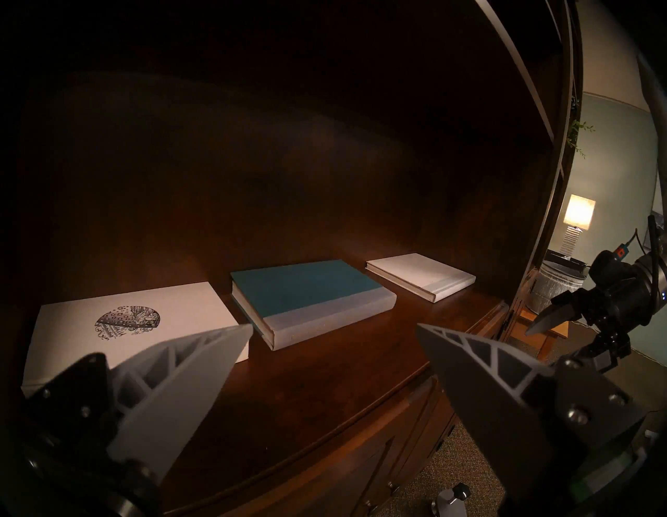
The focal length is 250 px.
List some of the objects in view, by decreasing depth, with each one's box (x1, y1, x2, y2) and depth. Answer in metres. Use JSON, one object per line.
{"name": "lit table lamp", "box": [561, 195, 596, 257], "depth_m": 1.967}
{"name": "white book", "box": [366, 253, 476, 303], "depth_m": 0.576}
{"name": "teal and gray book", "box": [231, 260, 397, 350], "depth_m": 0.355}

